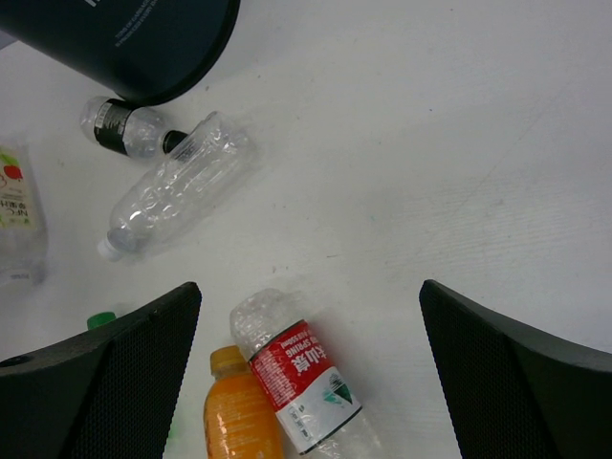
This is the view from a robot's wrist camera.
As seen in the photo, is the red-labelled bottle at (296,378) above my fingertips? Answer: no
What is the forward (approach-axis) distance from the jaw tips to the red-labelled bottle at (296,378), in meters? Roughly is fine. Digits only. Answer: 0.02
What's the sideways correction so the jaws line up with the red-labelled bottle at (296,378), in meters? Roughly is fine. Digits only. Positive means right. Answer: -0.01
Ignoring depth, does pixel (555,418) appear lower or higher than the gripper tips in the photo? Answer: lower
